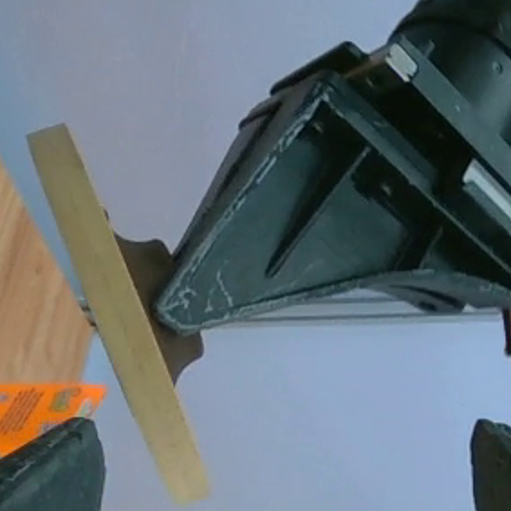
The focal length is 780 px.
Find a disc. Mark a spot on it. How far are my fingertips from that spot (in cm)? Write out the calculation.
Where the fingertips would meet: pixel (262, 445), depth ~ 14.9 cm
Disc: pixel (116, 338), depth ~ 19.0 cm
Ahead = object depth - fingertip depth = 19.0 - 14.9 = 4.1 cm
Right of the fingertips ~ -3.8 cm
Down from the fingertips ~ -2.1 cm
Total distance = sqrt(ahead**2 + right**2 + down**2) = sqrt(4.1**2 + (-3.8)**2 + (-2.1)**2) = 6.0 cm
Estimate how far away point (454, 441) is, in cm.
84.5
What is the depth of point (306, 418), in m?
0.886
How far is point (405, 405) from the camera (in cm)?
87.9
